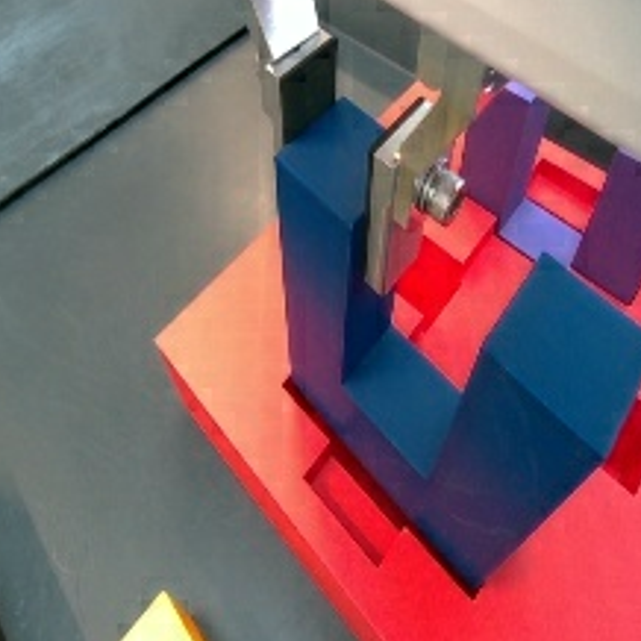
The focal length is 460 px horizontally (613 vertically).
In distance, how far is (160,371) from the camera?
0.941 feet

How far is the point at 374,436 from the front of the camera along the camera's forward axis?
0.598ft

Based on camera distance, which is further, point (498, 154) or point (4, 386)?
point (4, 386)

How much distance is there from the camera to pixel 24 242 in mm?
347

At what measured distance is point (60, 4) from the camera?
38.3cm

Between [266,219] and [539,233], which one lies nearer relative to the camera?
[539,233]

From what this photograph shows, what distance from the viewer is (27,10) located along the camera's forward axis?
1.221 feet

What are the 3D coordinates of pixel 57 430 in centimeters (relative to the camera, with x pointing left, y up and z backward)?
(15.7, -5.0, -27.3)

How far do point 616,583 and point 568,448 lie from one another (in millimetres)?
96

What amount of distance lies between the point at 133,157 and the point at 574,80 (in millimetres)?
382

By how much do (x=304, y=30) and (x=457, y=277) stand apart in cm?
14.7

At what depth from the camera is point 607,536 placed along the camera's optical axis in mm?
174

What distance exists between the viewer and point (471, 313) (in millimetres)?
236

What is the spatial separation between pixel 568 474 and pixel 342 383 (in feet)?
0.298

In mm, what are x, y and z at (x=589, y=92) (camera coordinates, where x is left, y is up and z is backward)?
(-37, 24, -63)

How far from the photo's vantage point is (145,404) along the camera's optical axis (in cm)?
27.7

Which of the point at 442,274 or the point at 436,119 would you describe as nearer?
the point at 436,119

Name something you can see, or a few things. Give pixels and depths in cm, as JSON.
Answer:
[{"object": "purple U-shaped block", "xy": [627, 221], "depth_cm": 20.3}, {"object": "board", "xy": [233, 354], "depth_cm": 22.4}]
